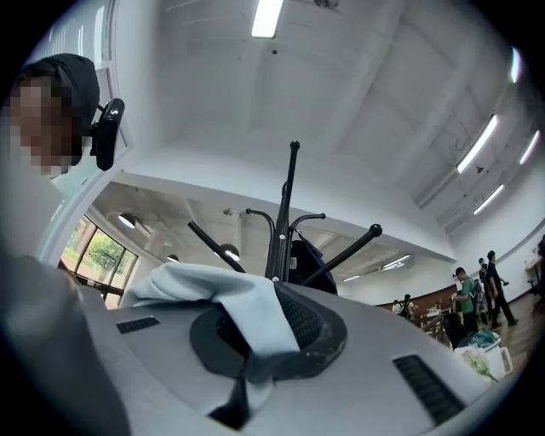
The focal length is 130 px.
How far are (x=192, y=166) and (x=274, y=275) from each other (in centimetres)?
137.3

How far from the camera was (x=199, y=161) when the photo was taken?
1.202m

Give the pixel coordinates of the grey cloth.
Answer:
[233,302]

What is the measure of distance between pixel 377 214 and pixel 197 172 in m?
2.128

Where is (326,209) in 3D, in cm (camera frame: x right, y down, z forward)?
(50.9, -9.7, 118.3)

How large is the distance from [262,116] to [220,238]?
4156 mm

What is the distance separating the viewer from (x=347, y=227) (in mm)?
1201

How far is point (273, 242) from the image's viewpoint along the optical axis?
27.7cm

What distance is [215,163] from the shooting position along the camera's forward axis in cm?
122.6

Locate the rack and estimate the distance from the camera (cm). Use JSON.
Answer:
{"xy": [285, 214], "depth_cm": 30.1}

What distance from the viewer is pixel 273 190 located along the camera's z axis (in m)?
1.158

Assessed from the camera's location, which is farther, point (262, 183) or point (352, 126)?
point (352, 126)

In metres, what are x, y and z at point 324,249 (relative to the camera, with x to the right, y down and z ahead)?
(1.822, 1.111, 4.411)

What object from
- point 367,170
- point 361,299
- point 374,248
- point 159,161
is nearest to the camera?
point 159,161

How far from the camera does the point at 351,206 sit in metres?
1.330

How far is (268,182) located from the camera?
47.80 inches

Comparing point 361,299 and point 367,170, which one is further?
point 361,299

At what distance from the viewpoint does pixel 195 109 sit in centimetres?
150.0

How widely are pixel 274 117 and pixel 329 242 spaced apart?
12.184ft
